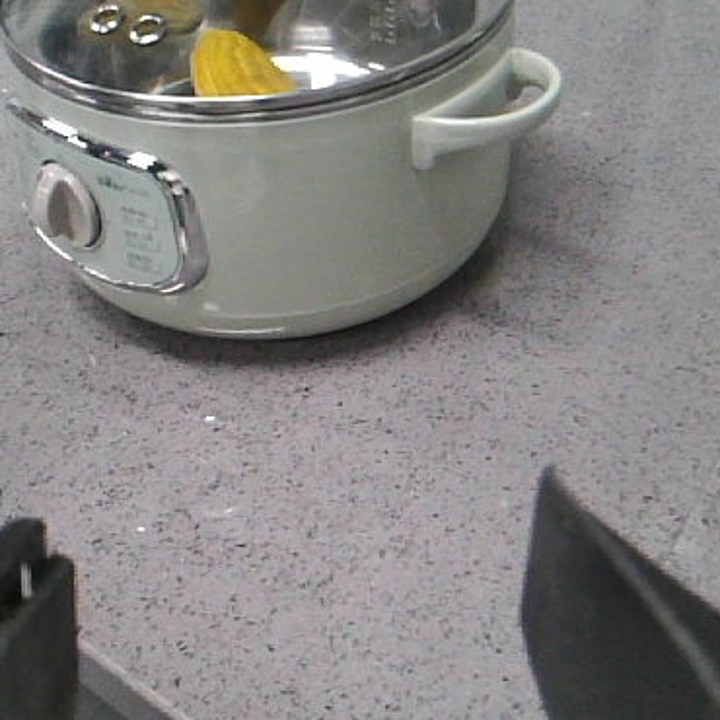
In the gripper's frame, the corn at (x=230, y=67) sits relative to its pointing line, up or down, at 20 mm up.
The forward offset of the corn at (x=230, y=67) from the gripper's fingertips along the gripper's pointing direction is 398 mm.
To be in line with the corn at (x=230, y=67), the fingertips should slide 28 mm left.
